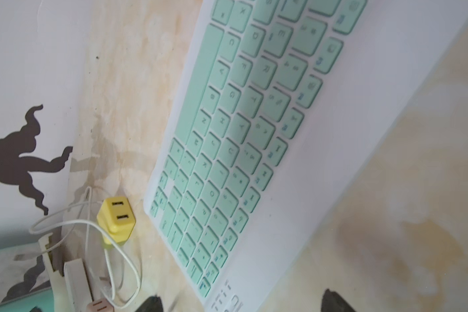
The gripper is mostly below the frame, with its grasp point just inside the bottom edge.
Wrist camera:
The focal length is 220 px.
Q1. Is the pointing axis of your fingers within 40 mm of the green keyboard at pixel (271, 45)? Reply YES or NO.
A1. NO

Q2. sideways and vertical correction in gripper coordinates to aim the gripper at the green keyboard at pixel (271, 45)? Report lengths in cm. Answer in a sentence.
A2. The alignment correction needed for the green keyboard at pixel (271, 45) in the tool frame is 1.7 cm right and 9.6 cm up.

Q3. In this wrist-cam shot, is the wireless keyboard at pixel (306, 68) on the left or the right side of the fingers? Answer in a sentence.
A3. Compared with the jaws, the wireless keyboard at pixel (306, 68) is off to the right.

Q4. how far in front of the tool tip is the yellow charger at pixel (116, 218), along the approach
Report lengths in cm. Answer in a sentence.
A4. Depth-wise, along the approach, the yellow charger at pixel (116, 218) lies in front of the fingers by 14.9 cm.

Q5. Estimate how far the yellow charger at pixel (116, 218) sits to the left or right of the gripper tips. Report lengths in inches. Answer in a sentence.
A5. The left-right offset of the yellow charger at pixel (116, 218) with respect to the end effector is 5.7 in left.

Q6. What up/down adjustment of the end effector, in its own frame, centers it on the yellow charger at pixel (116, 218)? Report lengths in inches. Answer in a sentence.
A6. The gripper's vertical error to the yellow charger at pixel (116, 218), expressed in its own frame, is 2.5 in down.

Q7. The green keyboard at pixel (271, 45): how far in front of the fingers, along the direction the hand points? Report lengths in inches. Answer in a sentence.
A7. The along-axis distance from the fingertips to the green keyboard at pixel (271, 45) works out to 3.6 in.

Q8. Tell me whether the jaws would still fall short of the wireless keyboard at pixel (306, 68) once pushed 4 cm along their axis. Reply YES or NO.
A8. YES

